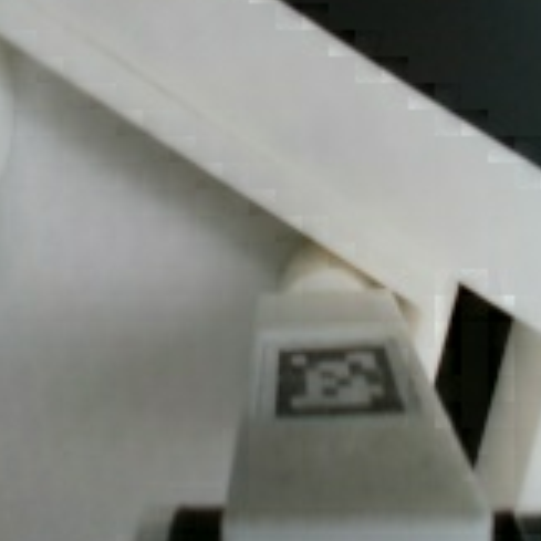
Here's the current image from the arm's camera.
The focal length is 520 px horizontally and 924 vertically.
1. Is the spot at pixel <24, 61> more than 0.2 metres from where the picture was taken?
No.
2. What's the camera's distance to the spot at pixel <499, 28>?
13.8 centimetres.
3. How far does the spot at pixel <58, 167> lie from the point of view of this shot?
15.8 centimetres.
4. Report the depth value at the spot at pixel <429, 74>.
14.2 centimetres.
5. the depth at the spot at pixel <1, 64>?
15.1 centimetres.
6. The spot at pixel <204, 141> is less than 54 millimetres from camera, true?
No.
